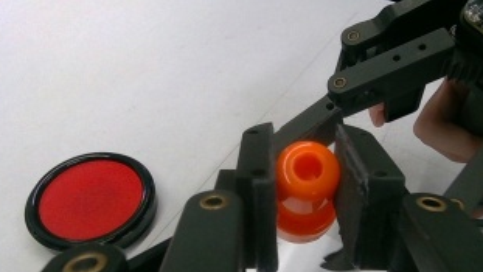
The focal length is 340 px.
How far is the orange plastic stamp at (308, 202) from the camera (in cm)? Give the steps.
Physical size: about 3.3 cm
Edge pixels: (308, 142), (308, 241)
Size in pixels = 241 - 142 = 99 px
Distance = focal length * physical size / size in pixels = 340 * 3.3 / 99 = 11.3 cm
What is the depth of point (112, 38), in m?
0.31
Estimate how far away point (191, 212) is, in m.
0.07
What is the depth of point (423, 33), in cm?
14.4
